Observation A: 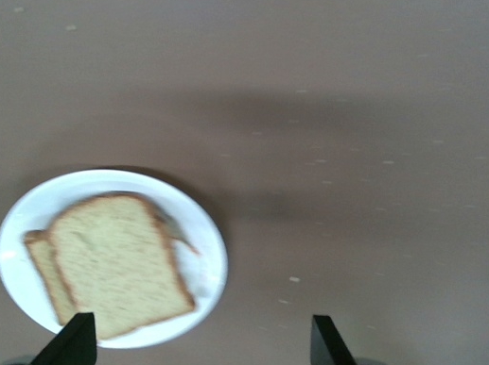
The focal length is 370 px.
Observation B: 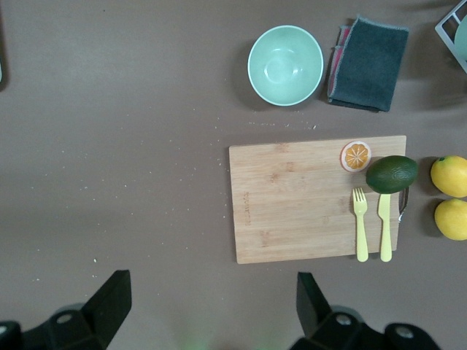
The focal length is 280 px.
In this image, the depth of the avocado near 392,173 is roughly 470 mm.
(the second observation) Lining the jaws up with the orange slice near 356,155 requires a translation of 236 mm to the right and 56 mm up.
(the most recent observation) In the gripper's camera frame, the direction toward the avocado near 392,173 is up.
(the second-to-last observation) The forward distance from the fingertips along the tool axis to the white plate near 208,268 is 224 mm.
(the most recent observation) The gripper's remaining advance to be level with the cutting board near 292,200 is 369 mm.
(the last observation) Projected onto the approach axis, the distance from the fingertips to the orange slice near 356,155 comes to 357 mm.
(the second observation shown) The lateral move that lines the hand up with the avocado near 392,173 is 277 mm to the right.
